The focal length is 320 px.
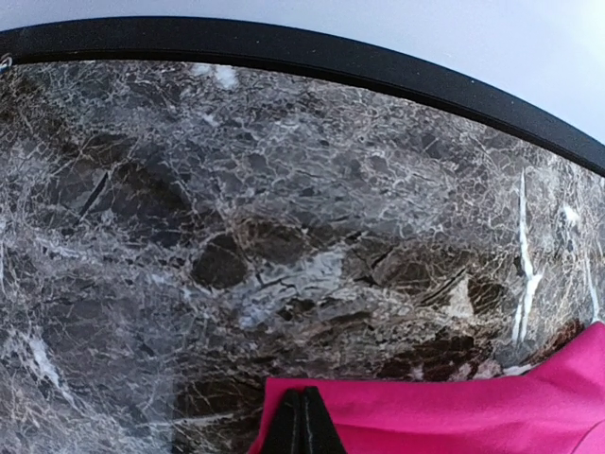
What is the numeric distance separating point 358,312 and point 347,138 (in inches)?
2.26

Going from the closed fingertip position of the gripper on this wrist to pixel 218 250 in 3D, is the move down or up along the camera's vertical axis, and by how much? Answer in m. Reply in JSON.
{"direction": "up", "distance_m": 0.047}

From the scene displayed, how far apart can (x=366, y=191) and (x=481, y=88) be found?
0.299ft

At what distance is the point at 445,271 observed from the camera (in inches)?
4.17

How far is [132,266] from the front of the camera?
3.71 inches

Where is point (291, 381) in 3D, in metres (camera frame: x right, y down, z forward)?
(-0.001, 0.049, 0.096)

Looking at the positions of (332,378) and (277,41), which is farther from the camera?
(277,41)

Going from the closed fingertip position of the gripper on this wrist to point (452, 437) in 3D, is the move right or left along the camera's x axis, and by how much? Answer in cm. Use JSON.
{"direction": "right", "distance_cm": 5.7}

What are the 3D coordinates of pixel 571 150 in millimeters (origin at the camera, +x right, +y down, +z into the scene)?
(151, -42, 128)

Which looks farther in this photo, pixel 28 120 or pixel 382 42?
pixel 382 42

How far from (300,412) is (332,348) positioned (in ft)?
0.106

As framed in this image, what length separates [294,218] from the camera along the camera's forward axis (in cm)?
10.1

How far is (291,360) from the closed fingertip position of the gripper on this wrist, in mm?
13

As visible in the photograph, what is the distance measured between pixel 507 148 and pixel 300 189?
3.56 inches

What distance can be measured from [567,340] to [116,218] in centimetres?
20.0

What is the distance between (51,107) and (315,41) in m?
0.111

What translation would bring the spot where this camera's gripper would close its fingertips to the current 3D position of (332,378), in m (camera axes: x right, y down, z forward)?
(0.010, -0.004, 0.007)

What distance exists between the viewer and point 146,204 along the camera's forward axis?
0.096 metres

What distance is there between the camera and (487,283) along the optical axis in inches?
4.24

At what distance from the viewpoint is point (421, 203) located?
106mm

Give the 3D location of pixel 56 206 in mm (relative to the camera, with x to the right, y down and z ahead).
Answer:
(-83, -8, 92)

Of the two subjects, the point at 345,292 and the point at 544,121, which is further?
the point at 544,121

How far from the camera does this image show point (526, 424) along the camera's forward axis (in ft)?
0.317

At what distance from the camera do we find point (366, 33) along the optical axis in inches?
4.75

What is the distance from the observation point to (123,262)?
0.094 m
